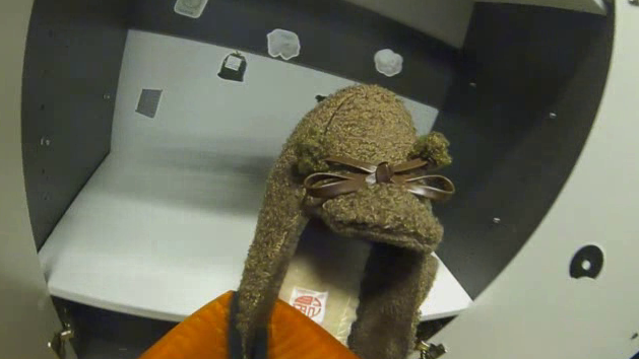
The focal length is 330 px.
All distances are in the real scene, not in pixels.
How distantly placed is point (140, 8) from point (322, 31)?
15.7 cm

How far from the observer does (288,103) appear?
0.931ft

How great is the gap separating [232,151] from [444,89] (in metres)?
0.244

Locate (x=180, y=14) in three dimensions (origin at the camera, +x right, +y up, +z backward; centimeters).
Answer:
(-10.5, 15.0, -21.0)

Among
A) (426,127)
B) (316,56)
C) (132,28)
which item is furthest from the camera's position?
(426,127)

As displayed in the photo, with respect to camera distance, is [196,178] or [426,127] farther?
[426,127]

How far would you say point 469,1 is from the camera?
0.277m

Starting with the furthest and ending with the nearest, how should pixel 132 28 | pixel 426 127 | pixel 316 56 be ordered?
1. pixel 426 127
2. pixel 316 56
3. pixel 132 28

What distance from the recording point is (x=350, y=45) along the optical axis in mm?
274

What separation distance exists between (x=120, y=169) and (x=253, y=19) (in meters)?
0.187

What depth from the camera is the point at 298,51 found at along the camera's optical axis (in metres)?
0.262

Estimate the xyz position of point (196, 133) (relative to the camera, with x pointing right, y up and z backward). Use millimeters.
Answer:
(-108, 46, -271)

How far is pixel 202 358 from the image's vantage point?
78mm

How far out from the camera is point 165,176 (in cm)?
26.0

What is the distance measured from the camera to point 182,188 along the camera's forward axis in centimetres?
25.6

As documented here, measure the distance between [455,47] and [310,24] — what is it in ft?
0.550

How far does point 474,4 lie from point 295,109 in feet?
0.805

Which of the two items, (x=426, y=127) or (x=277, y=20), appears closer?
(x=277, y=20)

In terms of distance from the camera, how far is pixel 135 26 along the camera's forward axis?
0.202 metres

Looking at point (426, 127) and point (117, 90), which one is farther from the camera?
point (426, 127)

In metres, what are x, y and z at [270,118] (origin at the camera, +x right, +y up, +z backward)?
(-0.043, 0.063, -0.286)

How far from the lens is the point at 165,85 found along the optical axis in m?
0.239

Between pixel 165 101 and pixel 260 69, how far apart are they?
0.089 m
